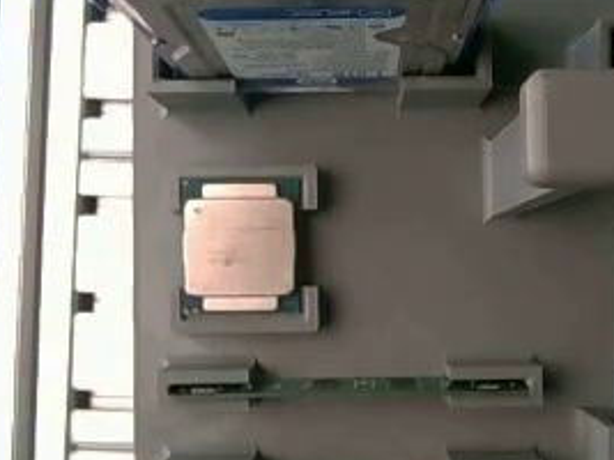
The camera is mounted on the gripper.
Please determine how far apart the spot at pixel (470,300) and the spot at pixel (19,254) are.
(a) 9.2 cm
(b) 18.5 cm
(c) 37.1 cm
(b) 18.5 cm
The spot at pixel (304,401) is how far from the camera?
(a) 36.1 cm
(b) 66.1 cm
(a) 36.1 cm
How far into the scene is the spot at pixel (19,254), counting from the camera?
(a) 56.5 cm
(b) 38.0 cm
(b) 38.0 cm
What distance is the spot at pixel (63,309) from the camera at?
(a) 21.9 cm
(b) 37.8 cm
(b) 37.8 cm
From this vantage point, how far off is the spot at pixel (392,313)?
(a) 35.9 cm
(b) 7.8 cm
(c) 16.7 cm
(a) 35.9 cm
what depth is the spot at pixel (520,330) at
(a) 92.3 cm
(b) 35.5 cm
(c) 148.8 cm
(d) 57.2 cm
(b) 35.5 cm
